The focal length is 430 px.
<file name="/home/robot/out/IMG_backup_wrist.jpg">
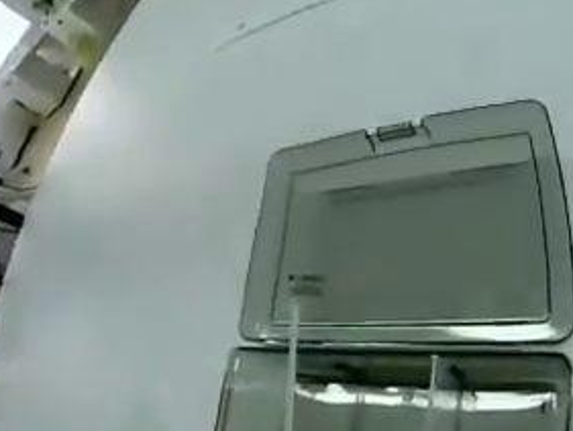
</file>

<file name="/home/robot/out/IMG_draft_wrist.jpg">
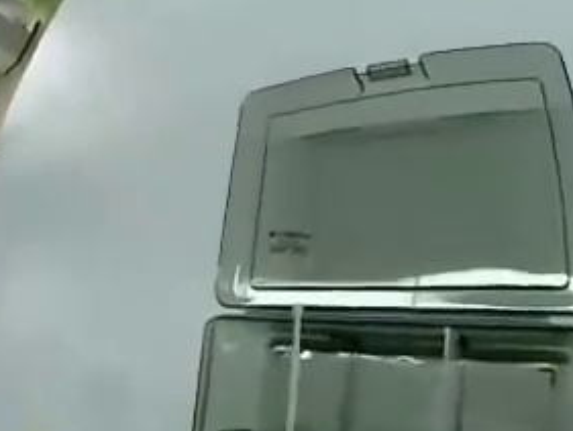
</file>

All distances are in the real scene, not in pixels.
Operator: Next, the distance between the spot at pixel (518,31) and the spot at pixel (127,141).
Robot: 32.4 cm.
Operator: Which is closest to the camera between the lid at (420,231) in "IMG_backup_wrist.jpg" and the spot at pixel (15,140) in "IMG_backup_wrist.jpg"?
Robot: The lid at (420,231) in "IMG_backup_wrist.jpg".
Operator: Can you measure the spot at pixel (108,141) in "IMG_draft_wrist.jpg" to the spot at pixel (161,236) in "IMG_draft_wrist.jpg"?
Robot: 15.3 cm.
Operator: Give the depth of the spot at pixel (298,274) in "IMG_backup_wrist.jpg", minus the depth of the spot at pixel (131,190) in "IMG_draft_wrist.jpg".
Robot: -11.0 cm.
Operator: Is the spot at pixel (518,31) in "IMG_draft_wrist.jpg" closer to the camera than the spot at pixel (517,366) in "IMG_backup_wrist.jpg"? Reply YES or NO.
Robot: NO.
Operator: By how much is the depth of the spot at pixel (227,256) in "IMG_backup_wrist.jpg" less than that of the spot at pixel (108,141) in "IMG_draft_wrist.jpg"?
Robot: 7.2 cm.
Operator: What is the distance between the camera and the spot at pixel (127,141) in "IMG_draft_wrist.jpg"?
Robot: 37.1 cm.
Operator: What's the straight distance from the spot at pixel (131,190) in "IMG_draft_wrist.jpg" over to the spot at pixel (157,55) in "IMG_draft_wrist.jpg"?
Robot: 15.8 cm.
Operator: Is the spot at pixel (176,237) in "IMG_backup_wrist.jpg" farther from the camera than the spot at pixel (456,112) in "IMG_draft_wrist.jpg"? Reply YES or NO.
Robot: YES.
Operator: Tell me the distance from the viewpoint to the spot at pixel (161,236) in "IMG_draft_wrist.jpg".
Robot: 29.8 cm.
